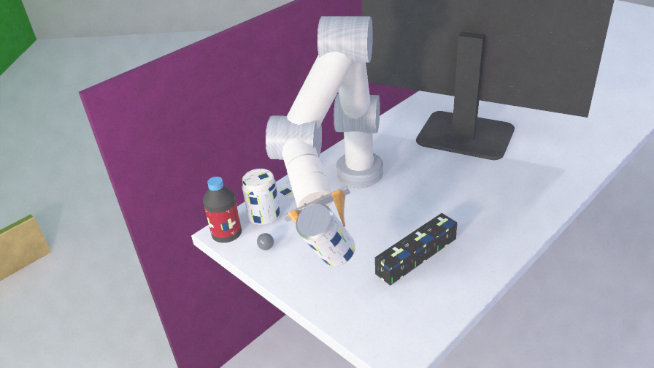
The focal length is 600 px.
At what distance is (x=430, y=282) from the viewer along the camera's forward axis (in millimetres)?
1143

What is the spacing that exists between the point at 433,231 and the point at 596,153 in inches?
20.72

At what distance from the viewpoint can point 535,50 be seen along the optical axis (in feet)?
4.339

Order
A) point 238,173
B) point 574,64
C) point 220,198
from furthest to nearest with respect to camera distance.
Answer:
1. point 238,173
2. point 574,64
3. point 220,198

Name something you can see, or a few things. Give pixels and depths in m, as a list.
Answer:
- monitor (488, 60): 1.385 m
- can (325, 234): 0.961 m
- bottle (221, 212): 1.223 m
- box (415, 248): 1.152 m

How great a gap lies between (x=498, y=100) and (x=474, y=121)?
7.4 centimetres

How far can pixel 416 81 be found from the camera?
150.0 cm

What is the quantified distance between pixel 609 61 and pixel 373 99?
0.921 m

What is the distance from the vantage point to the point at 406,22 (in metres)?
1.419

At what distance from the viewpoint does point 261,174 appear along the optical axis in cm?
127.7

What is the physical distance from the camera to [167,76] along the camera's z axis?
1.471 metres

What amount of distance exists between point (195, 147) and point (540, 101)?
88.6cm

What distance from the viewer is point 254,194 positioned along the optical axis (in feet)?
4.116

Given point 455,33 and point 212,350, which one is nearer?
point 455,33

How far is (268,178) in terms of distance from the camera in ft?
4.148

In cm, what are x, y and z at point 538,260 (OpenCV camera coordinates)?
(84.2, 30.4, 238.8)

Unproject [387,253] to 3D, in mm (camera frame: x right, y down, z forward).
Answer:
(117, 133, 1146)
